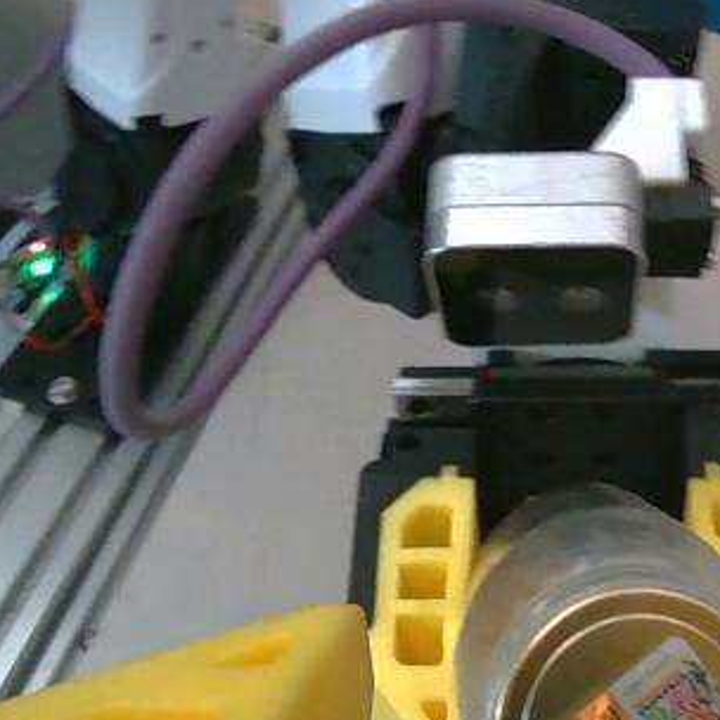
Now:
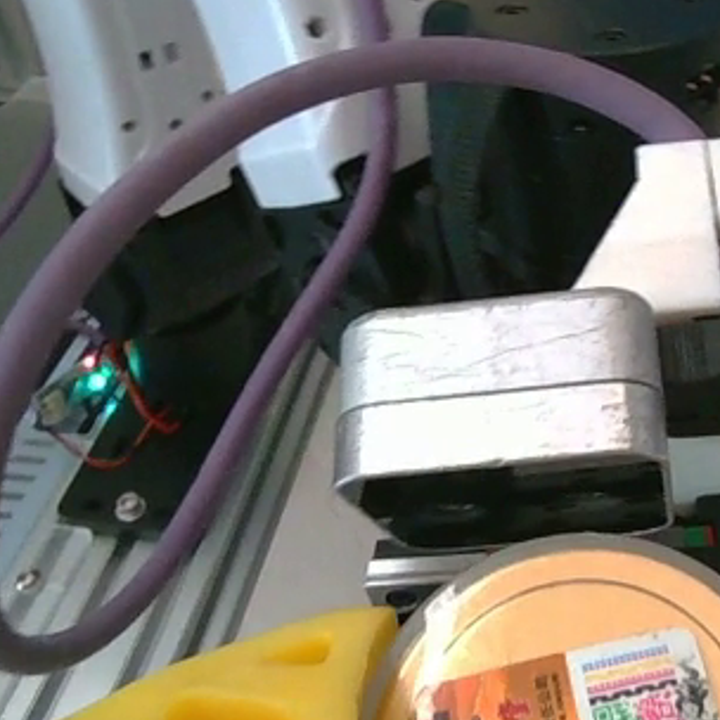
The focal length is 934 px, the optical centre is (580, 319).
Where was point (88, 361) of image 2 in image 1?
[37, 247]
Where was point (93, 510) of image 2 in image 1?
[27, 386]
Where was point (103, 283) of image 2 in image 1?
[90, 179]
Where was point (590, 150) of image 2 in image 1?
moved
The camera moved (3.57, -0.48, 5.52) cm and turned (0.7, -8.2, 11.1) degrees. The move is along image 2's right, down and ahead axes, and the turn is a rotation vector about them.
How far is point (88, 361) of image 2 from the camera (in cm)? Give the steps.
Same point in image 1: (37, 247)
Lens distortion: small
Corrected for the turn = (37, 247) rotated by (-0.7, 8.2, -11.1) degrees = (200, 349)
Disparity in x = 200 - 88 = 112 px
Pixels from centre = 200 - 580 = -380 px
Depth = (focal length × move right - pixels from centre × move ahead) / disparity = (934 × 3.57 - (-380) × 5.52) / 112 = (3334.38 - (-2097.6)) / 112 = 5431.98 / 112 = 48.5 cm
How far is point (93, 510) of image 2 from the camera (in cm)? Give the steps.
Same point in image 1: (27, 386)
Lens distortion: small
Corrected for the turn = (27, 386) rotated by (-0.7, 8.2, -11.1) degrees = (215, 478)
Disparity in x = 215 - 93 = 122 px
Pixels from centre = 215 - 580 = -365 px
Depth = (focal length × move right - pixels from centre × move ahead) / disparity = (934 × 3.57 - (-365) × 5.52) / 122 = (3334.38 - (-2014.8)) / 122 = 5349.18 / 122 = 43.8 cm
